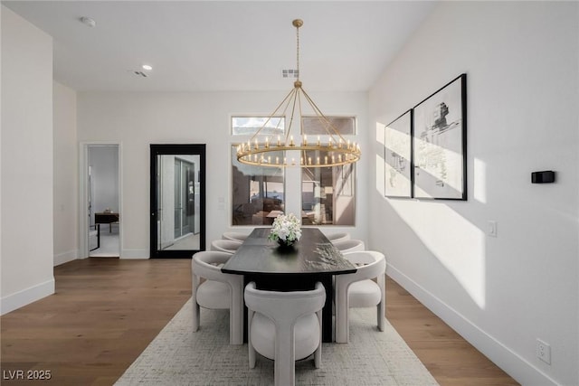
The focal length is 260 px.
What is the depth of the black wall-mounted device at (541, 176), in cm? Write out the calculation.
Endpoints: (530, 177), (555, 177)
True size ≈ 15.5 cm
Size in pixels = 555 - 530 = 25 px
Distance = focal length · true size / size in pixels = 260 · 15.5 / 25 = 161.2 cm
